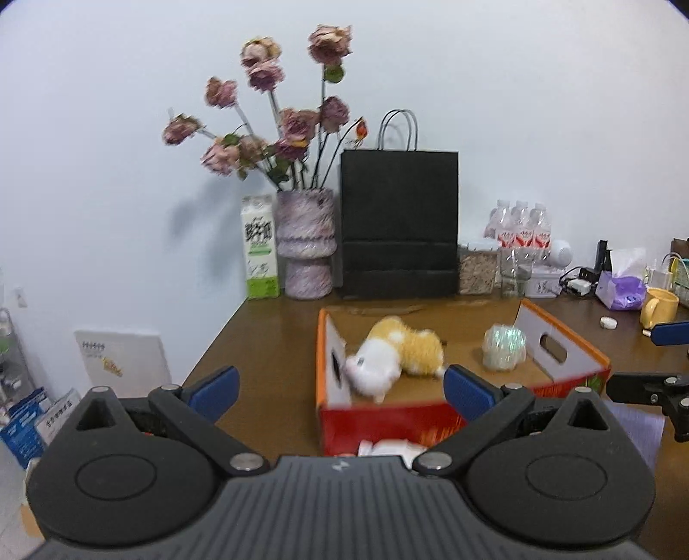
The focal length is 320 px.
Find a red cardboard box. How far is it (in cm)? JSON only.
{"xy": [414, 413], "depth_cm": 25.2}
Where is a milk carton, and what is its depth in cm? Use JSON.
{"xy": [257, 209], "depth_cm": 67.6}
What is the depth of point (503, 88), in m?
0.652
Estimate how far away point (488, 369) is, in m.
0.406
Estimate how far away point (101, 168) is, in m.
0.724
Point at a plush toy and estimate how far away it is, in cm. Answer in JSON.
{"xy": [393, 346], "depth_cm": 38.5}
